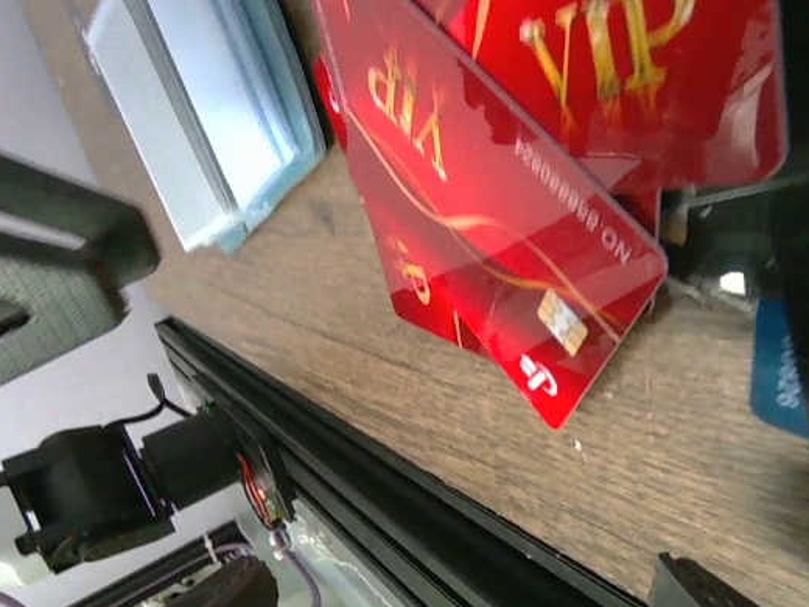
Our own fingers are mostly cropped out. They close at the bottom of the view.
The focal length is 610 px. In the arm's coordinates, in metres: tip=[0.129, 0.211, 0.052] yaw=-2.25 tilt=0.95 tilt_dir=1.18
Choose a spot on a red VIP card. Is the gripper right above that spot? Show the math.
Red VIP card: at (548, 271)
Spot straight below the gripper: (648, 469)
Offset right in the picture: about -0.023 m
Offset up in the picture: about 0.034 m
Picture right, in the arm's axes = (cos(yaw), sin(yaw)) = (cos(-2.25), sin(-2.25)) = (-0.628, -0.778)
Picture up, in the arm's axes = (-sin(yaw), cos(yaw)) = (0.778, -0.628)
Move = offset right * picture right + offset up * picture up = -0.023 * (-0.628, -0.778) + 0.034 * (0.778, -0.628) = (0.041, -0.003) m
New position = tip + move = (0.129, 0.211) + (0.041, -0.003) = (0.170, 0.208) m
Length of the move = sqrt(0.041^2 + (-0.003)^2) = 0.041 m
Lined up (within 0.02 m)? 0.041 >= 0.02, so no
